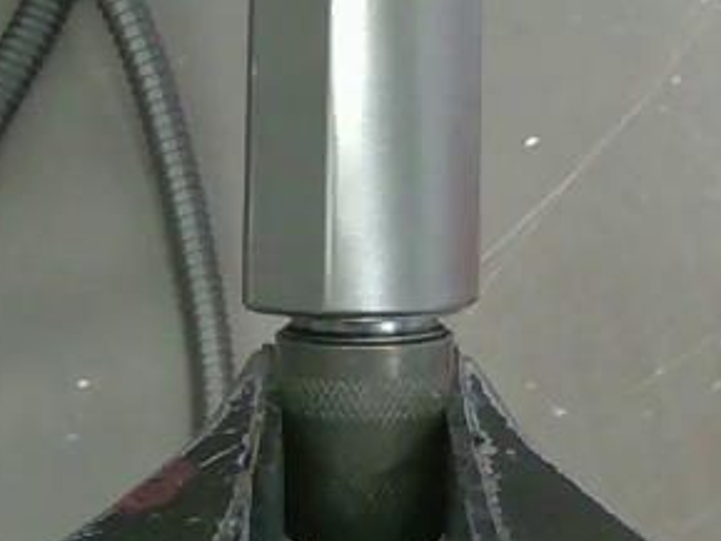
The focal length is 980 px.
**Question:** Please report the distance between the lens and the spot at pixel x=260, y=31. Answer in a sentence.
**Answer:** I'd say 12.1 cm.

**Question:** What's the camera's distance to the spot at pixel x=497, y=190? Answer in a sentence.
**Answer:** I'd say 39.5 cm.

**Question:** Which lies at the greater depth: the spot at pixel x=145, y=98 or the spot at pixel x=557, y=340? Answer in a sentence.
**Answer:** The spot at pixel x=557, y=340, it's more distant.

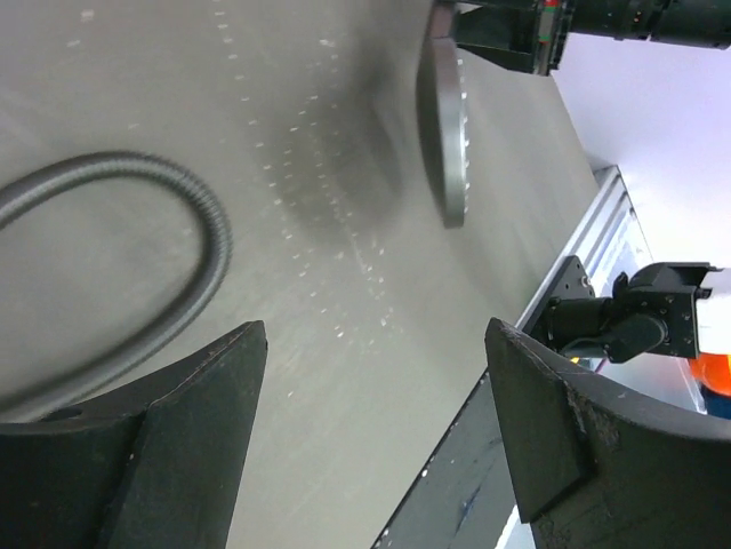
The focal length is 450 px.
**Question:** Please report the distance between the lens and the spot at pixel x=674, y=165. Answer in a sentence.
**Answer:** I'd say 61.2 cm.

**Question:** What's the camera's distance to the spot at pixel x=609, y=45? Answer in a sentence.
**Answer:** I'd say 54.7 cm.

**Question:** Which lies at the greater depth: the spot at pixel x=134, y=173 or the spot at pixel x=435, y=459? Answer in a sentence.
**Answer:** The spot at pixel x=435, y=459, it's more distant.

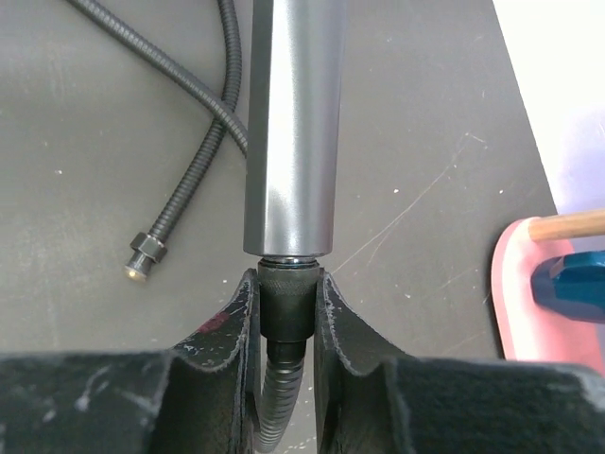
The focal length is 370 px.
**Question:** Please report the distance between the lens and the spot at pixel x=354, y=111. Answer in a sentence.
**Answer:** I'd say 39.0 cm.

**Question:** What's the camera's distance to the spot at pixel x=112, y=47? Answer in a sentence.
**Answer:** I'd say 28.5 cm.

**Question:** Which lies at the greater depth: the spot at pixel x=292, y=49 or the spot at pixel x=359, y=412? Answer in a sentence.
**Answer:** The spot at pixel x=292, y=49, it's more distant.

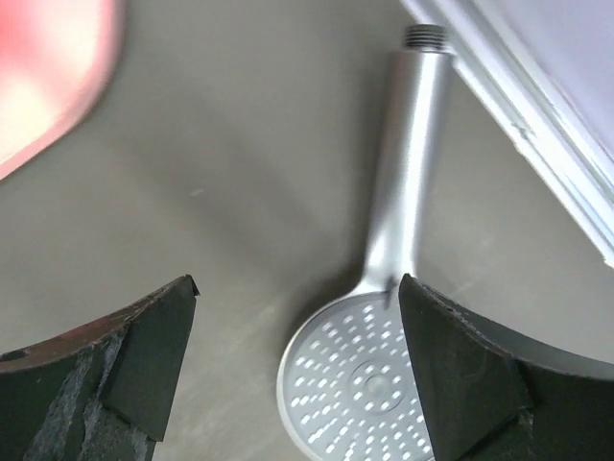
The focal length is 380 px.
**Question:** Please report the distance between the lens and the spot at pixel x=239, y=417. Answer in a sentence.
**Answer:** I'd say 25.1 cm.

**Question:** What's the camera's distance to the spot at pixel x=250, y=353? Answer in a sentence.
**Answer:** I'd say 24.6 cm.

